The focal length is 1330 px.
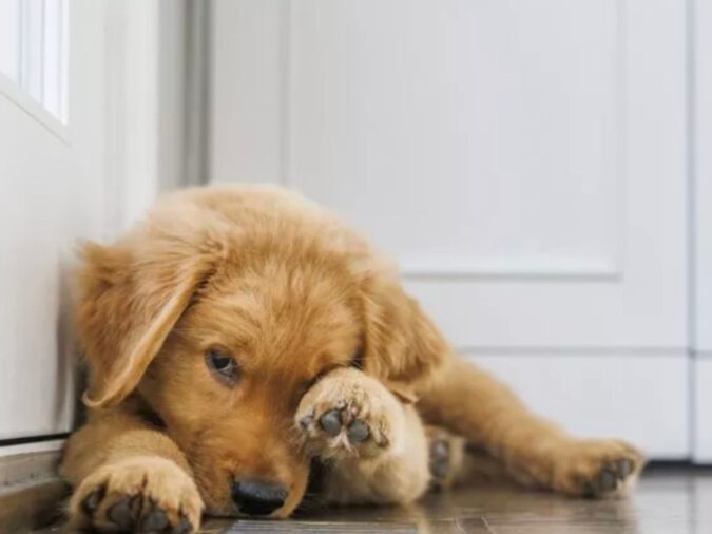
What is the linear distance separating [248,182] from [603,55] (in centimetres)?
95

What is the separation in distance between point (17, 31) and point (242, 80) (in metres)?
1.35

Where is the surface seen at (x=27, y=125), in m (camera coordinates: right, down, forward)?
(-0.48, -0.21, 1.93)

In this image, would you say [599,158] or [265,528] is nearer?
[265,528]

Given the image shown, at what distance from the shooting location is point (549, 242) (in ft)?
10.9

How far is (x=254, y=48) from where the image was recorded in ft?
10.8

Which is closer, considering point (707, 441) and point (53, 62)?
point (53, 62)

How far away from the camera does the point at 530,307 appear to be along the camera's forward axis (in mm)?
3312

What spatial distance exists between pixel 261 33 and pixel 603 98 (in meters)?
0.87

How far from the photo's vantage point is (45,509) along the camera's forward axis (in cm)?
188

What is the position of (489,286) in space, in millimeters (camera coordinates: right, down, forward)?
(336, 49, 3322)

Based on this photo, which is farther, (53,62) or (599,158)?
(599,158)

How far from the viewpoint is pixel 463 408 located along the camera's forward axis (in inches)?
108

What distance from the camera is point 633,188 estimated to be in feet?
10.9

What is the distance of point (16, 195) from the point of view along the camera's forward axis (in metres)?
1.85

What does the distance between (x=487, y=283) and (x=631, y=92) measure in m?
0.60

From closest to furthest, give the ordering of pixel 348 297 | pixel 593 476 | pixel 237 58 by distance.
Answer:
pixel 348 297 → pixel 593 476 → pixel 237 58

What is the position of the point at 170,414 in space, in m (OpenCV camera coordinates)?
(-0.28, 0.22, 1.98)

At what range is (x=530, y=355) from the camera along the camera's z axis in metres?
3.31

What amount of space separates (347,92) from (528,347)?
30.8 inches

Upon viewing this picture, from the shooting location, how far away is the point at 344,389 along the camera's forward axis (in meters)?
1.86

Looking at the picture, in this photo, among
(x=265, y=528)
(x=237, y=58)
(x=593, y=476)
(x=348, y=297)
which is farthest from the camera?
(x=237, y=58)

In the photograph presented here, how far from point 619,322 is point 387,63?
87 cm
